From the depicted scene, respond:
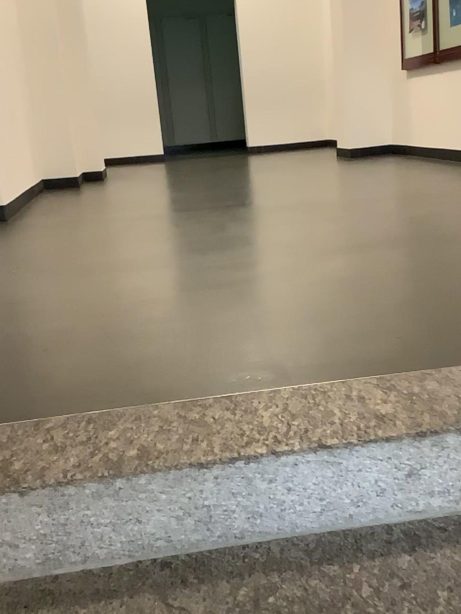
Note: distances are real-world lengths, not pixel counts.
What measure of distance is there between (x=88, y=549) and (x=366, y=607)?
0.47 m

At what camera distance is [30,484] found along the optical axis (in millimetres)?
1333

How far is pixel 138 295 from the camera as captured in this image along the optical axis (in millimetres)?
2622

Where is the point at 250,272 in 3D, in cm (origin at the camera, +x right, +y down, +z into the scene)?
(7, -12, 285)

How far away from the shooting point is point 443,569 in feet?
4.07

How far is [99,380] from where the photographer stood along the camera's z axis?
1791 mm

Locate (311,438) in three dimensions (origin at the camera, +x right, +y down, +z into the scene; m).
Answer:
(0.14, 0.22, 1.39)

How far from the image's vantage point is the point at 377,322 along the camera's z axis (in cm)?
205

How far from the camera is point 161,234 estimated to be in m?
3.90

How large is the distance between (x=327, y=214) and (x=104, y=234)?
3.67ft

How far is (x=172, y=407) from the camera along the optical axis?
1.56m

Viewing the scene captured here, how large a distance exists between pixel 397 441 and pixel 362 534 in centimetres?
17

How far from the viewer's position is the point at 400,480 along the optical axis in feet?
4.51

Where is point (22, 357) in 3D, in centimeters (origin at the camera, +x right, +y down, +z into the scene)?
(-51, 12, 203)

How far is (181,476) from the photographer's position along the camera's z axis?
1347 millimetres
